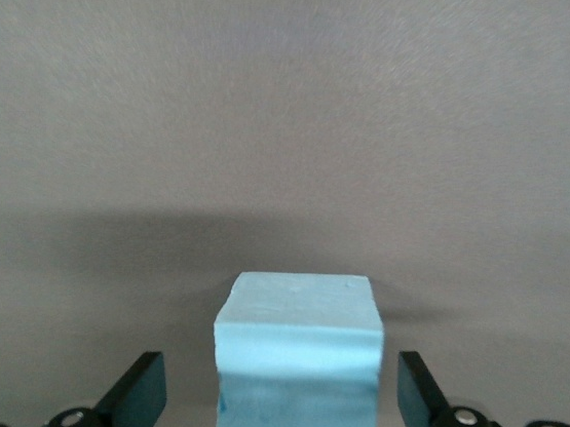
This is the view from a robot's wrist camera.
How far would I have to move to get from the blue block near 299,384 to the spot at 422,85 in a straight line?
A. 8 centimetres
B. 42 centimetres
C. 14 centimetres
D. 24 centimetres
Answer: C
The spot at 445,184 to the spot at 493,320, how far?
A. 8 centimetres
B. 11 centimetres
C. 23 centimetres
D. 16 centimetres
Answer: A
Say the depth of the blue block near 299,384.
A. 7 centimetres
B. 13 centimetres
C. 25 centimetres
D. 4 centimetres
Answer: B
